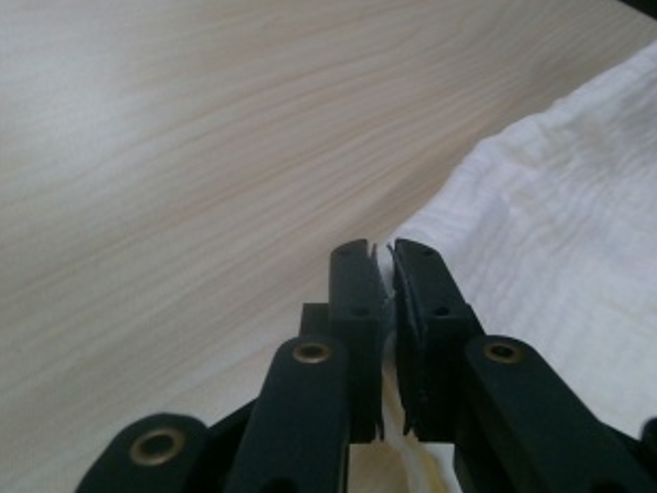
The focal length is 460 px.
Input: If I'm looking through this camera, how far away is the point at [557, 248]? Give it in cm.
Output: around 20.3 centimeters
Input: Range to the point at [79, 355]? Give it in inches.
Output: around 5.6 inches
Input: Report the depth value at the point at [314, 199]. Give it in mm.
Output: around 204 millimeters
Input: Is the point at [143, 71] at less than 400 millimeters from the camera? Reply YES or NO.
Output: YES
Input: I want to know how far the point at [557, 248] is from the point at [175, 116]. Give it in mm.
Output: around 185 millimeters
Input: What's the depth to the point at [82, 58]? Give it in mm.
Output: around 230 millimeters
